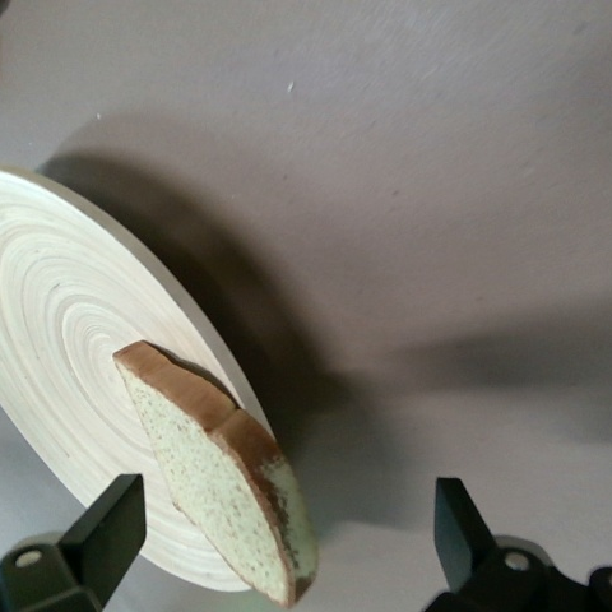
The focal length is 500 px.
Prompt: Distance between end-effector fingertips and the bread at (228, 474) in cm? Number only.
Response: 5

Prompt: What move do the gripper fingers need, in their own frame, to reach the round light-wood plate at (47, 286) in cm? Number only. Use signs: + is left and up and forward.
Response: (16, 6, 15)

